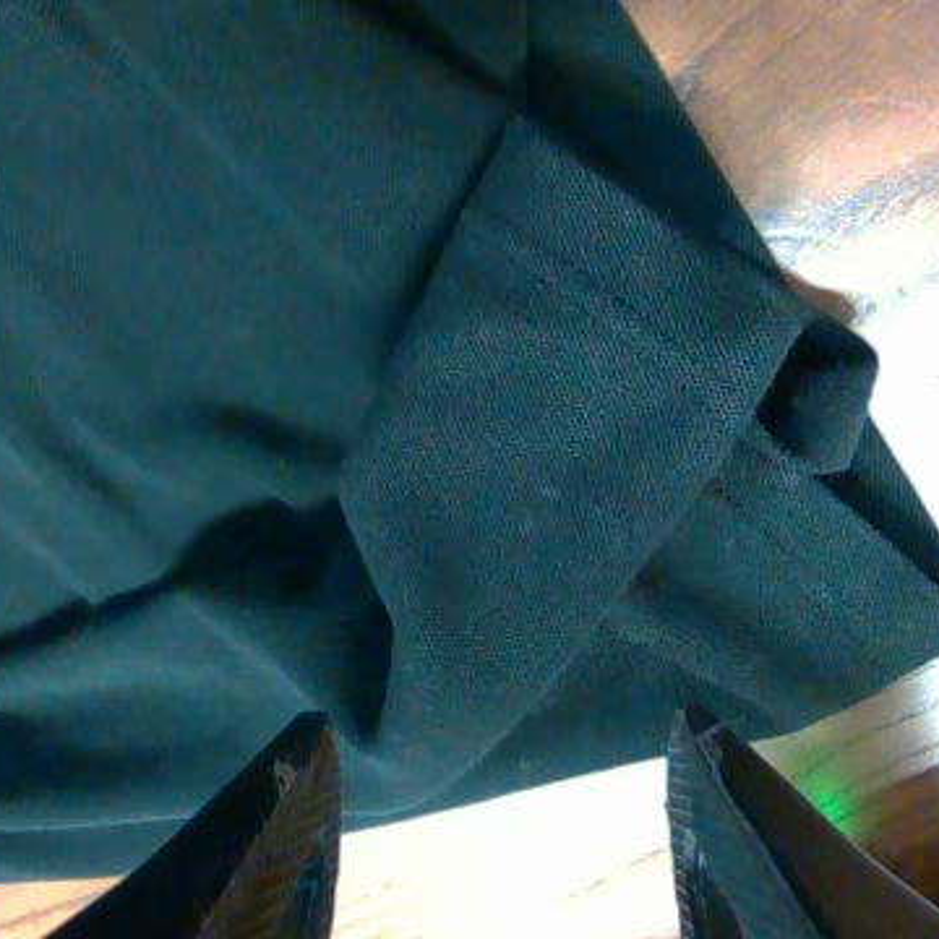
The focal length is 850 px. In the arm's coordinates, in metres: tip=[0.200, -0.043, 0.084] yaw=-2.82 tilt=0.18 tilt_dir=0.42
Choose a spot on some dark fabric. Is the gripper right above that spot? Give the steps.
Dark fabric: pixel (264, 387)
Going straight down, the gripper lands at: (580, 450)
Error right in the image ≈ -0.073 m
Error up in the image ≈ 0.005 m
Image right, in the arm's axes = (cos(yaw), sin(yaw)) = (cos(-2.82), sin(-2.82)) = (-0.949, -0.316)
Image up, in the arm's axes = (-sin(yaw), cos(yaw)) = (0.316, -0.949)
Move = error right × image right + error up × image up = -0.073 × (-0.949, -0.316) + 0.005 × (0.316, -0.949) = (0.071, 0.018) m
Target = tip + move = (0.200, -0.043) + (0.071, 0.018) = (0.271, -0.025) m
Length of the move = √(0.071² + 0.018²) = 0.073 m
Lined up (within 0.02 m)? 0.073 ≥ 0.02, so no
